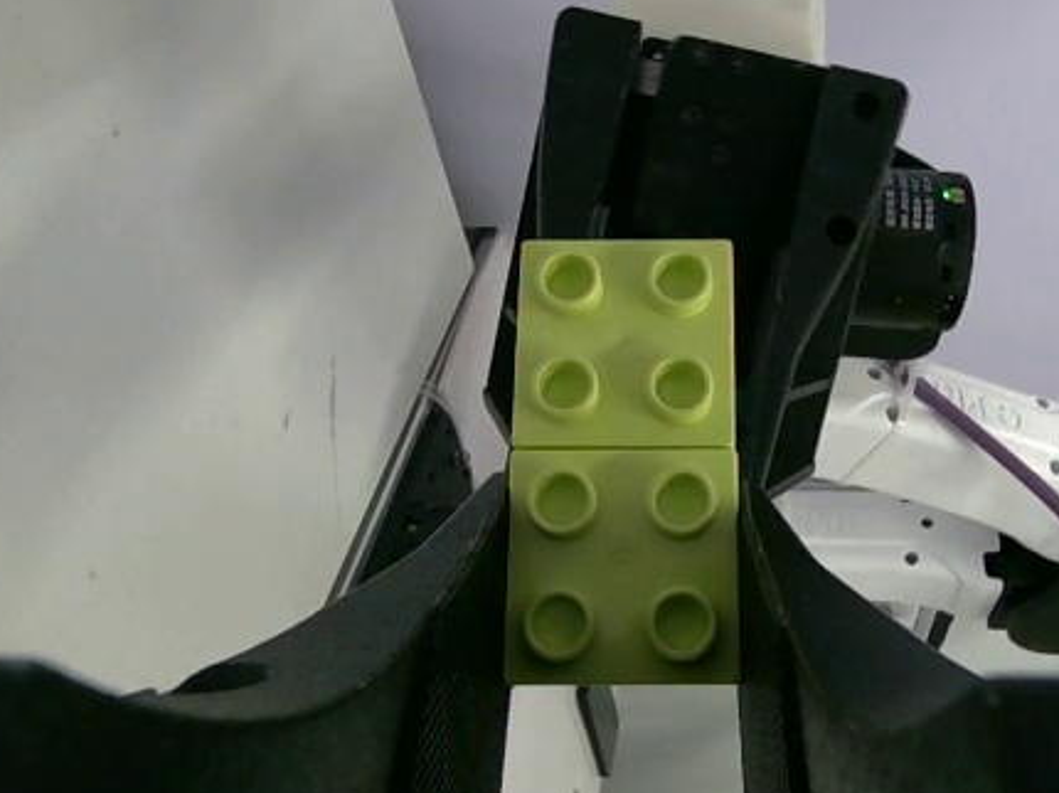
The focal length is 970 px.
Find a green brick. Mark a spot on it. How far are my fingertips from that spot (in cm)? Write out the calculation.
Where the fingertips would meet: at (630, 495), depth: about 14.9 cm
Green brick: at (619, 533), depth: about 12.7 cm
Ahead = object depth - fingertip depth = 12.7 - 14.9 = -2.2 cm
Right of the fingertips: about -0.1 cm
Down from the fingertips: about 0.2 cm
Total distance = sqrt(ahead^2 + right^2 + down^2) = sqrt((-2.2)^2 + (-0.1)^2 + 0.2^2) = 2.2 cm
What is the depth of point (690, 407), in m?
0.129
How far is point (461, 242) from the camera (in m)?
0.706
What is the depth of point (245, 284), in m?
0.433
